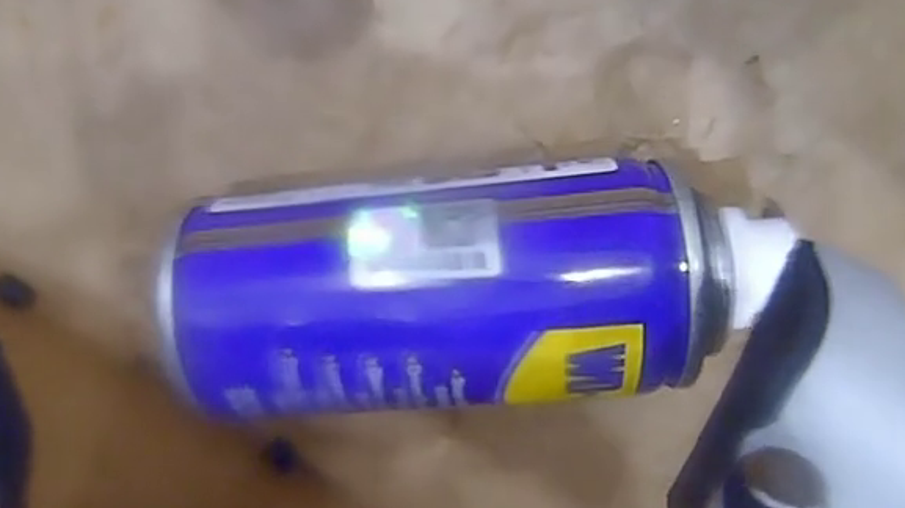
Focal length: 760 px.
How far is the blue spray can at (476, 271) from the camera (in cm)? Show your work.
Actual size: about 4.1 cm
Edge pixels: (468, 175), (487, 405)
Apparent size = sqrt((487 - 468)^2 + (405 - 175)^2) = 231 px
Depth = focal length * actual size / apparent size = 760 * 4.1 / 231 = 13.5 cm
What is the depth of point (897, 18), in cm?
13.5
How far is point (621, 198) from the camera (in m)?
0.127
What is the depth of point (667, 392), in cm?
17.7
